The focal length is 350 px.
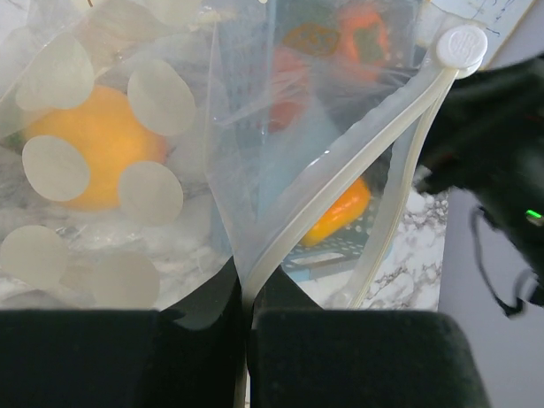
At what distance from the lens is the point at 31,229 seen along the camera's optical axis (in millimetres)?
248

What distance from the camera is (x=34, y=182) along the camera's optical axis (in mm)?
240

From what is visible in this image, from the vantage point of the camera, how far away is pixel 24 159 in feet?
0.77

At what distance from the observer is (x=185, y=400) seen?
0.142 ft

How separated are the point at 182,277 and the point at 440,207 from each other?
552 millimetres

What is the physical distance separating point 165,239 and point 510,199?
10.30 inches

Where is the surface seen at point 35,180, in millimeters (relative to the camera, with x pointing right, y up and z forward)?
(-165, 17, 240)

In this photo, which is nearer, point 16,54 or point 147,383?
point 147,383

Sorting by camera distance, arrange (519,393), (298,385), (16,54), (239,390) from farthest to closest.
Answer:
(519,393), (16,54), (239,390), (298,385)

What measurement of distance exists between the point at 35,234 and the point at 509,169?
0.32m

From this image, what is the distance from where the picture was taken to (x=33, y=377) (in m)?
0.03

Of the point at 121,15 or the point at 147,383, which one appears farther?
the point at 121,15

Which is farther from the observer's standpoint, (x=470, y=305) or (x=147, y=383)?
(x=470, y=305)

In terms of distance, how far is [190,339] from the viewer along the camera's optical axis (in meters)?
0.04

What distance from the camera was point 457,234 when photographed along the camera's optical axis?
0.73 meters

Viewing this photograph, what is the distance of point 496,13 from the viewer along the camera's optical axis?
0.56 metres

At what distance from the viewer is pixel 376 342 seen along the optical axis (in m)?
0.03

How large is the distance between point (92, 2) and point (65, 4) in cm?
1.8

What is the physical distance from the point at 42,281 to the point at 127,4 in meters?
0.22

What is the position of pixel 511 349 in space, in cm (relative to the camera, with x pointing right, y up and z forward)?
(47.8, -28.9, 68.3)

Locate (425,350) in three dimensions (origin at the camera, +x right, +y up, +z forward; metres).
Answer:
(0.014, -0.013, 0.031)

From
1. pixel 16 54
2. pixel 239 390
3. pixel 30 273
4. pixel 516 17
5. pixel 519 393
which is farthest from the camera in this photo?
pixel 519 393

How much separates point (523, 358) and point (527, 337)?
46mm
